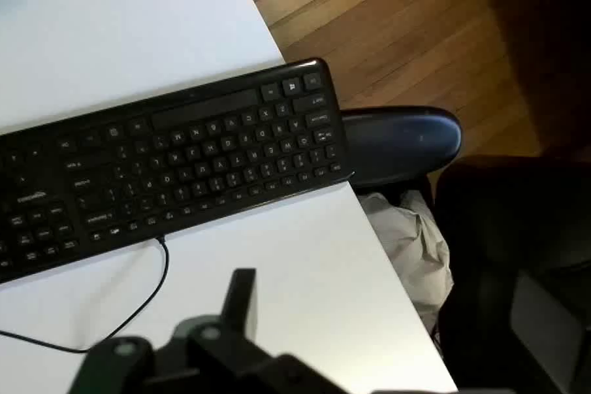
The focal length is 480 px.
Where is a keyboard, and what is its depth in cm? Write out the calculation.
Pixel: (11, 204)
Endpoints: (99, 111), (132, 243)
Span in pixels = sqrt((132 - 99)^2 + (243 - 111)^2) = 136 px
True span ≈ 13.6 cm
Distance from the camera = focal length * true span / span in pixels = 480 * 13.6 / 136 = 48.0 cm
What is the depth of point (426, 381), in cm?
66.3
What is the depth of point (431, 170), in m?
0.685
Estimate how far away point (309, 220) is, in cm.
56.8
